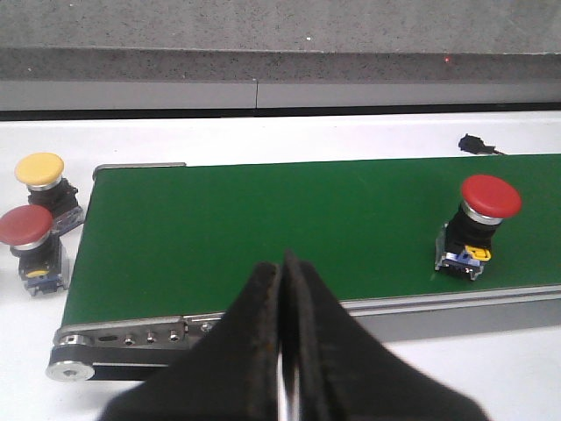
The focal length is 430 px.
Q: Looking from the camera, how much further away is point 416,29 than point 340,242? Answer in metres.
A: By about 0.23 m.
Q: How distant is point 416,29 from point 167,250? Answer in metres.
A: ~0.44 m
Q: Let me know whether point 144,53 is farther from the camera than 0.3 m. (Y/N)
A: Y.
Q: Compute the depth difference, point 54,121 minus point 468,236. Answer in metres.
A: Point 54,121 is 0.21 m farther back.
Q: What's nearer the camera in this picture, point 117,60 or point 167,250?
A: Point 167,250 is in front.
Q: Judging from the image, how far is point 54,121 from point 144,53? Answer in metres.
A: It comes to 0.15 m.
